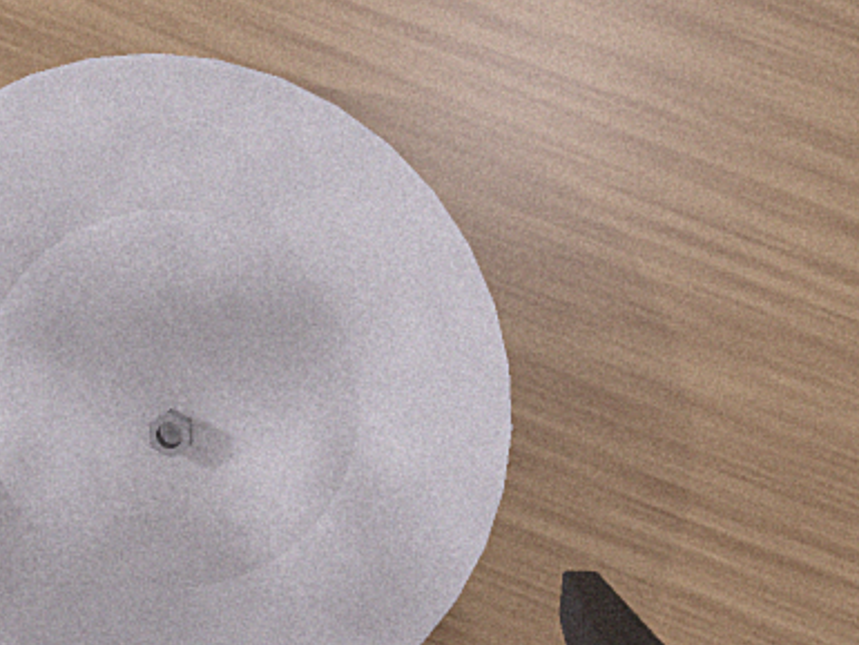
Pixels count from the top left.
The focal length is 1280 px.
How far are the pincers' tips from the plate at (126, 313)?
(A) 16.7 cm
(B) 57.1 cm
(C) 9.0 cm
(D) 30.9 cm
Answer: D
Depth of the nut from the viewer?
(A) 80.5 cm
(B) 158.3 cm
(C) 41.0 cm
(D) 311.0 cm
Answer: C
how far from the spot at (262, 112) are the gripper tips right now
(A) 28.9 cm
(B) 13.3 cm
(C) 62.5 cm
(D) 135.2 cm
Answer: A
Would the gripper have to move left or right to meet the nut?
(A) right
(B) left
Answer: B
